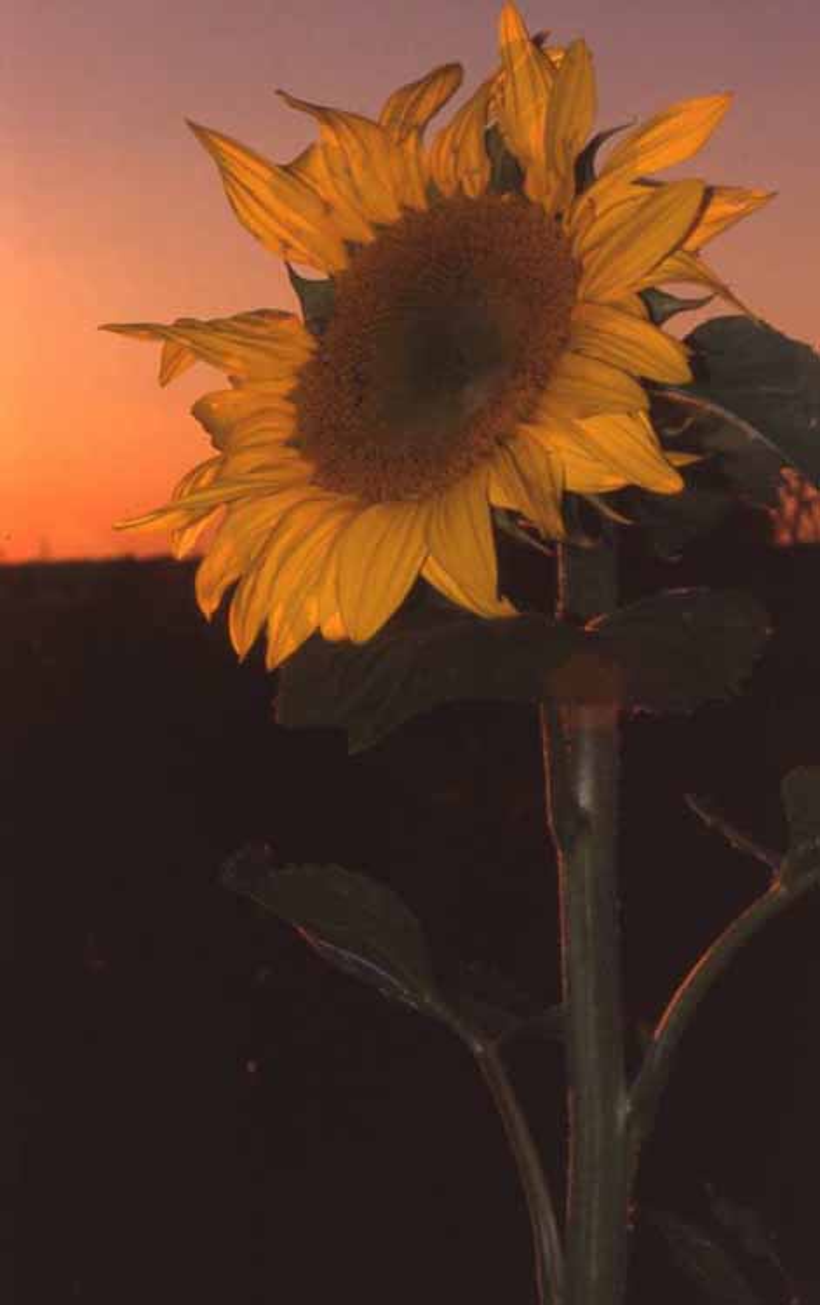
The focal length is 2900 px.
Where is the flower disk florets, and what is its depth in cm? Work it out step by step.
Pixel: (436, 348)
Endpoints: (331, 488), (537, 206)
Apparent size = sqrt((537 - 331)**2 + (488 - 206)**2) = 349 px
Real size ~ 12.8 cm
Depth = focal length * real size / apparent size = 2900 * 12.8 / 349 = 106.4 cm
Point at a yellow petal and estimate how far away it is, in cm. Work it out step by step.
Pixel: (235, 341)
Endpoints: (101, 327), (314, 350)
Apparent size = sqrt((314 - 101)**2 + (350 - 327)**2) = 214 px
Real size ~ 8.1 cm
Depth = focal length * real size / apparent size = 2900 * 8.1 / 214 = 109.8 cm
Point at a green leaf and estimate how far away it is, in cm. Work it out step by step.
Pixel: (420, 669)
Endpoints: (277, 696), (591, 637)
Apparent size = sqrt((591 - 277)**2 + (696 - 637)**2) = 319 px
Real size ~ 10.9 cm
Depth = focal length * real size / apparent size = 2900 * 10.9 / 319 = 99.1 cm
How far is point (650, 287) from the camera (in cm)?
101.5
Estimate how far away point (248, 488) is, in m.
1.074
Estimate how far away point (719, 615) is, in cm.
99.9
